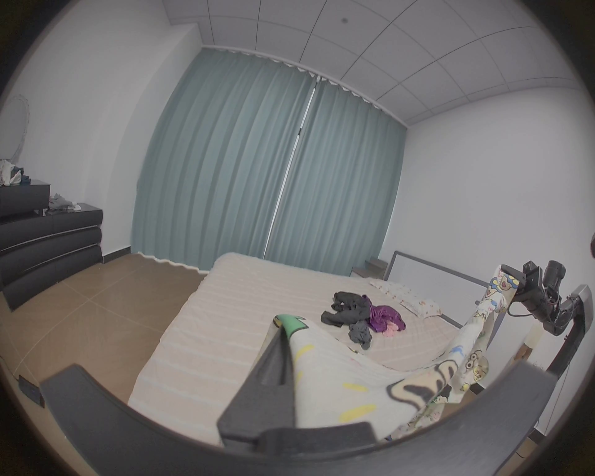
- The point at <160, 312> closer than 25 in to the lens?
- No.
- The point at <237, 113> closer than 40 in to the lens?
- No.
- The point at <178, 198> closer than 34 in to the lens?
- No.
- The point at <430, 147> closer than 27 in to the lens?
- No.
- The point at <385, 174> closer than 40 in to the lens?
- No.
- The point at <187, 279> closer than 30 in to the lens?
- No.
